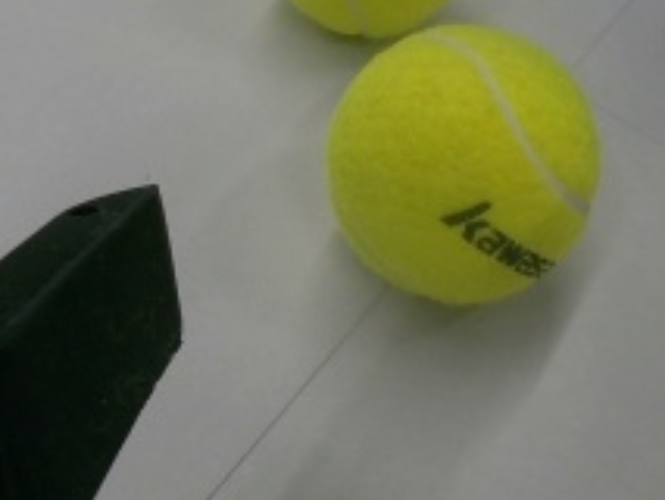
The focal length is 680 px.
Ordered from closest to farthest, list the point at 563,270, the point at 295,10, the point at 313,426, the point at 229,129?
the point at 313,426, the point at 563,270, the point at 229,129, the point at 295,10

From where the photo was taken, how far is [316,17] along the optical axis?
0.219 metres

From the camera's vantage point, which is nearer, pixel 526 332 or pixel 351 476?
pixel 351 476

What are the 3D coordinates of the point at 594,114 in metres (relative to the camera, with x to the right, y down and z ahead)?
(0.091, -0.047, 0.225)

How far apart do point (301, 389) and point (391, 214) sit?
0.052 meters

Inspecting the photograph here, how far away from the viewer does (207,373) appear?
16.9 centimetres

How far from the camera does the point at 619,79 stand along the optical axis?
23.5cm

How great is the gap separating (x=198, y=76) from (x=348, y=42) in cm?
5.2

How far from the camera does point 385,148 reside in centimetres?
14.2

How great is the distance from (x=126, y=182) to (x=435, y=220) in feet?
0.328

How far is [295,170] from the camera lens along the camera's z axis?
20.5 cm

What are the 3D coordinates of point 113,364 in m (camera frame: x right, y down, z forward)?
(-0.026, 0.014, 0.085)

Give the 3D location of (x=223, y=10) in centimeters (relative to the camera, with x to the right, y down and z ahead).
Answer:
(-3.7, -8.2, 24.3)

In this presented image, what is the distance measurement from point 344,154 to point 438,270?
1.28 inches

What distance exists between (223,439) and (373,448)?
0.035 m

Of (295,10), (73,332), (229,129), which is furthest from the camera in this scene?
(295,10)

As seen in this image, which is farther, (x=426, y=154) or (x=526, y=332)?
(x=526, y=332)

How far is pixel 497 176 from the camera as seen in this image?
13.5 cm

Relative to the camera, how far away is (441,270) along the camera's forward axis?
0.147 meters

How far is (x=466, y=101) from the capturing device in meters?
0.137

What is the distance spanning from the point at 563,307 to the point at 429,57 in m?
0.081

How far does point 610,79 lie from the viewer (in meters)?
0.235

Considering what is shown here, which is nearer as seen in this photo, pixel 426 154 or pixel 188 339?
pixel 426 154
